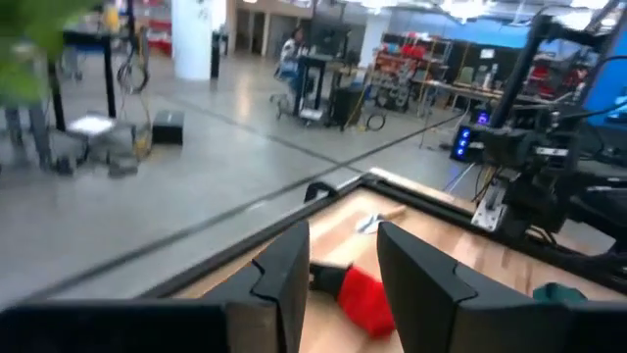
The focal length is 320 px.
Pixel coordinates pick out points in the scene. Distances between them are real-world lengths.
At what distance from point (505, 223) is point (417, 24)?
164.86 inches

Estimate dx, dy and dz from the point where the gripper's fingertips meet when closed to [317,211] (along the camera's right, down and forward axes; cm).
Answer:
(-0.7, 3.9, 47.9)

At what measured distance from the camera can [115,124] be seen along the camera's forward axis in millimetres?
2995

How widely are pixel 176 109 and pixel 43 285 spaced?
2642 millimetres

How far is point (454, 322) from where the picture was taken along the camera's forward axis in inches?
2.35

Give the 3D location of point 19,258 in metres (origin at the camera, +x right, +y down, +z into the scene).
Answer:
(-1.508, 0.399, 1.594)

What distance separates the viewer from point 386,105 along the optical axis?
462.8cm

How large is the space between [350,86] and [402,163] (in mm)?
1558

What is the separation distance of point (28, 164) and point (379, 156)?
9.451 ft

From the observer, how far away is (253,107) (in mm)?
4064

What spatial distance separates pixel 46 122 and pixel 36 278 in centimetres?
161.5

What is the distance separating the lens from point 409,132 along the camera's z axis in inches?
145.25

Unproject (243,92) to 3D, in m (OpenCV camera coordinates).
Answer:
(-1.052, -1.254, 4.573)

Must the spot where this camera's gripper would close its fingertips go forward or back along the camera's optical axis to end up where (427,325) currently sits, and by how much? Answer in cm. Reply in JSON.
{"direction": "back", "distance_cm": 3.9}

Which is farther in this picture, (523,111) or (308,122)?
(308,122)

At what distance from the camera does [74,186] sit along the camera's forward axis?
7.193 ft

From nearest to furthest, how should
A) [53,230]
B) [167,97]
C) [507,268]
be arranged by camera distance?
[507,268] → [53,230] → [167,97]

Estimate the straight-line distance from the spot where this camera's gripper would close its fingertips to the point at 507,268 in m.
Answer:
0.49

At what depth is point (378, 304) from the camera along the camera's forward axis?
0.37 metres

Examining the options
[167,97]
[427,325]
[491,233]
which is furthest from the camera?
[167,97]

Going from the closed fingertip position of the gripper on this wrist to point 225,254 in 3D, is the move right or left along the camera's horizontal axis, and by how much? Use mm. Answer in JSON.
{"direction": "left", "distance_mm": 141}

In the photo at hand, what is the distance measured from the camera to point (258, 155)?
2885 millimetres

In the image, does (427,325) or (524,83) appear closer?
(427,325)

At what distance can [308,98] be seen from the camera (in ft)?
14.06

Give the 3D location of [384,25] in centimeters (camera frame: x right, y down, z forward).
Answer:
(91.4, -207.2, 423.4)

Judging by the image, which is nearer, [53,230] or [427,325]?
[427,325]

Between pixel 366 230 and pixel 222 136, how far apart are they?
2875mm
